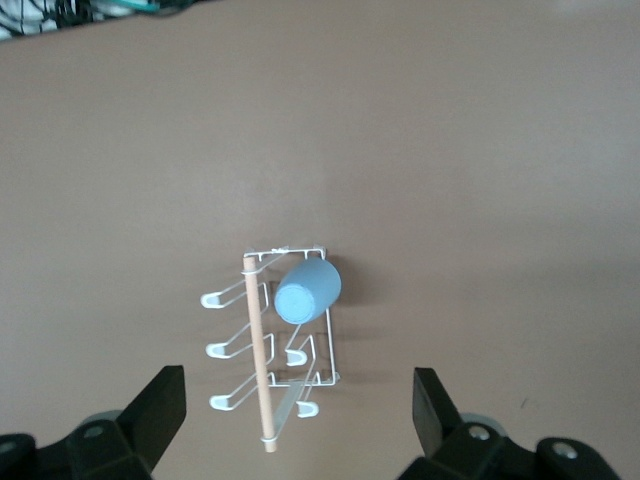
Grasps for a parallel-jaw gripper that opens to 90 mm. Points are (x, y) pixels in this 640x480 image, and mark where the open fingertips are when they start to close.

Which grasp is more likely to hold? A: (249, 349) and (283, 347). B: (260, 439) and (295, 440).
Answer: A

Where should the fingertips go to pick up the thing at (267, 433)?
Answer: [[251, 350], [281, 347]]

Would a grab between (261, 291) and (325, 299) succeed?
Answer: No

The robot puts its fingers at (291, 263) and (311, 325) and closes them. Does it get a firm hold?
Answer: Yes

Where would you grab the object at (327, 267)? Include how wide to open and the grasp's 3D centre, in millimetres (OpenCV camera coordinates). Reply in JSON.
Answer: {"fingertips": [[280, 269], [331, 314]], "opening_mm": 88, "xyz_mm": [-22, 62, 504]}

